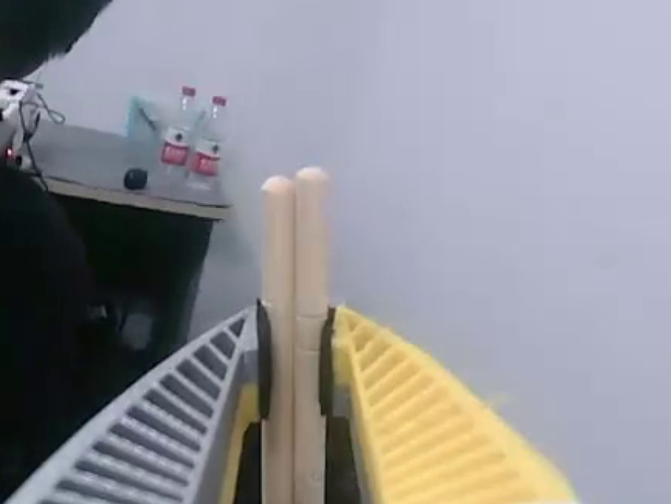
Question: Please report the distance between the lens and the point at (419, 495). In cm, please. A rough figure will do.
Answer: 9 cm.

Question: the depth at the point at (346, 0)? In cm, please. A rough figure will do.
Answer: 159 cm.

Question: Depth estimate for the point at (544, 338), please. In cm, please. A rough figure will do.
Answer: 100 cm.

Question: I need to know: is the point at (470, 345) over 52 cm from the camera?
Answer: Yep.

